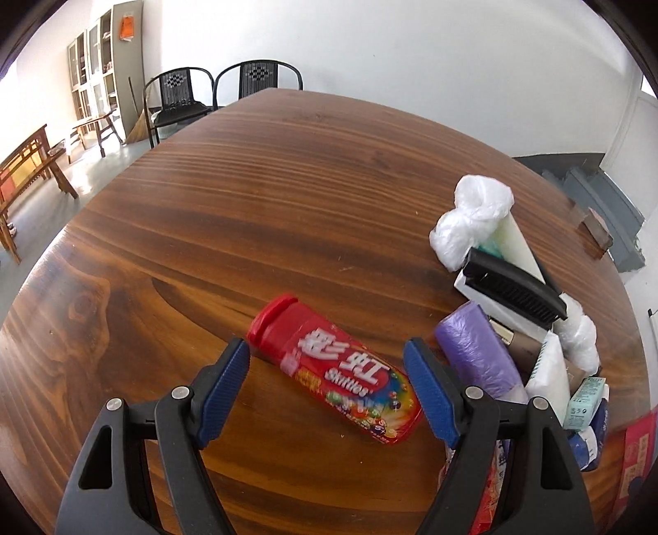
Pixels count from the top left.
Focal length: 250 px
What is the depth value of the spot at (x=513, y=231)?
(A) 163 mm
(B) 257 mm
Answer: A
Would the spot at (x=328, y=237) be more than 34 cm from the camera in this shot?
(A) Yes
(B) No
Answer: B
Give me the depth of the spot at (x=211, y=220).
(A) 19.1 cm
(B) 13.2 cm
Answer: A
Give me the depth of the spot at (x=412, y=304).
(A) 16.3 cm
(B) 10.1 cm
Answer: A
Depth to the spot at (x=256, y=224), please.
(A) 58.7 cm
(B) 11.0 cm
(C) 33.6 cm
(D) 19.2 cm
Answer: D
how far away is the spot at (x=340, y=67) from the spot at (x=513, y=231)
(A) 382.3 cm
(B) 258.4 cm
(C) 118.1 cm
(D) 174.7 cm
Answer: D
